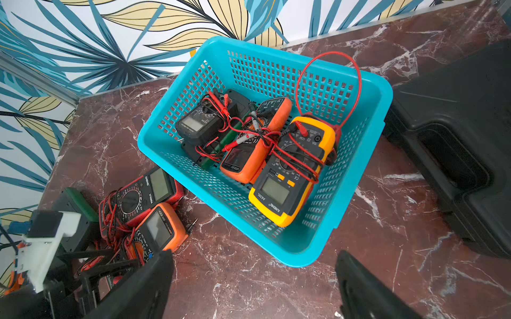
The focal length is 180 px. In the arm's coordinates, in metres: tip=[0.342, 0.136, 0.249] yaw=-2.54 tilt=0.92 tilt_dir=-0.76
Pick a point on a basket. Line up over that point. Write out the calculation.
Basket: pixel (367, 91)
Where the gripper would land: (281, 251)
Offset right in the picture ≈ 0.136 m
Offset up in the picture ≈ 0.196 m
Picture right, in the arm's axes = (cos(yaw), sin(yaw)) = (cos(-2.54), sin(-2.54)) = (-0.824, -0.566)
Picture up, in the arm's axes = (-sin(yaw), cos(yaw)) = (0.566, -0.824)
Move = offset right · picture right + offset up · picture up = 0.136 · (-0.824, -0.566) + 0.196 · (0.566, -0.824) = (-0.001, -0.238) m
New position = tip + move = (0.342, 0.136) + (-0.001, -0.238) = (0.341, -0.102) m
Length of the move = √((-0.001)² + (-0.238)²) = 0.238 m
Lined up to begin with (within 0.02 m)? 0.238 ≥ 0.02, so no
